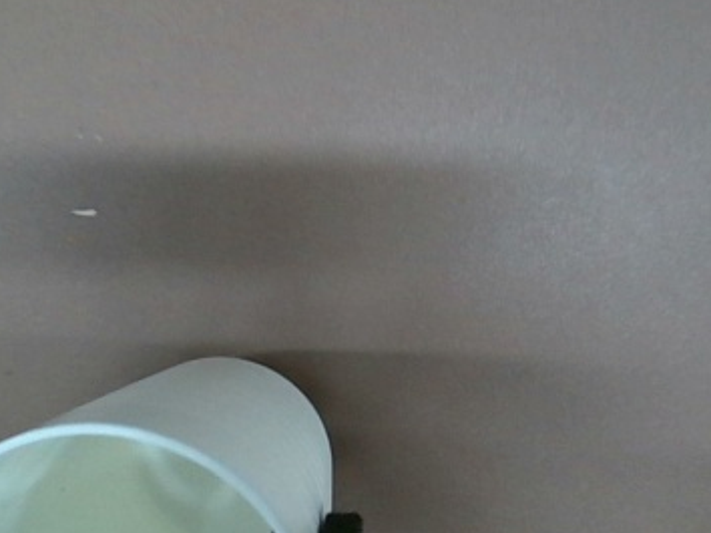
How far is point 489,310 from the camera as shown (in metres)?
0.211

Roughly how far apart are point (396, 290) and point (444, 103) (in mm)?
52

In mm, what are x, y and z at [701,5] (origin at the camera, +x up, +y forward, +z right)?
(69, 202, 91)

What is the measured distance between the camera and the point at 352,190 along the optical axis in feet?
0.693

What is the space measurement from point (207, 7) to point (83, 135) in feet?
0.161

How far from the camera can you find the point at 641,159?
0.674ft

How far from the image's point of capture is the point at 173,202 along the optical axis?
215 mm

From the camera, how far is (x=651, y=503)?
211 millimetres

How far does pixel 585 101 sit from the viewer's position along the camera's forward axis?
205 millimetres

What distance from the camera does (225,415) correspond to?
6.21 inches

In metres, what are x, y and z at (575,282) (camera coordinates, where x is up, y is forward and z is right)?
(-0.004, 0.209, 0.059)

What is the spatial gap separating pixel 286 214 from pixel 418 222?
3.6 centimetres

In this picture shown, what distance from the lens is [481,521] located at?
0.215 meters

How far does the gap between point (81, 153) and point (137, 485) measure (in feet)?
0.301

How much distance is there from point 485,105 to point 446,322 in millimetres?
59

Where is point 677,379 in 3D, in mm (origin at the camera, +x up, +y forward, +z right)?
(-30, 208, 87)

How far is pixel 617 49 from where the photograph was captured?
20.4 centimetres

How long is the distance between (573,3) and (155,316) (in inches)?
5.56
